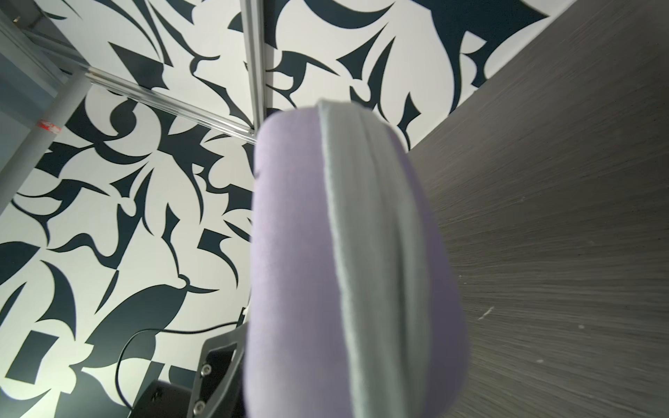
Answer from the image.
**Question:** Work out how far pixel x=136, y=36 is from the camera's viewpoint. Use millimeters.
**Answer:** Roughly 555 mm.

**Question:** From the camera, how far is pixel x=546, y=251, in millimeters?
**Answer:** Roughly 217 mm.

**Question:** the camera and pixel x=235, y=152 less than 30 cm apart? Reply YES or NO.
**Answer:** NO.

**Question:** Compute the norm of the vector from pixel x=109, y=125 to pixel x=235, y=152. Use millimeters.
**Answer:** Roughly 357 mm.

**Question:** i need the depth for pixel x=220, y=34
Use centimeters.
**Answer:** Roughly 48.9 cm.

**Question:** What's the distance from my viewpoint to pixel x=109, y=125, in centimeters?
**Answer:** Roughly 68.7 cm.

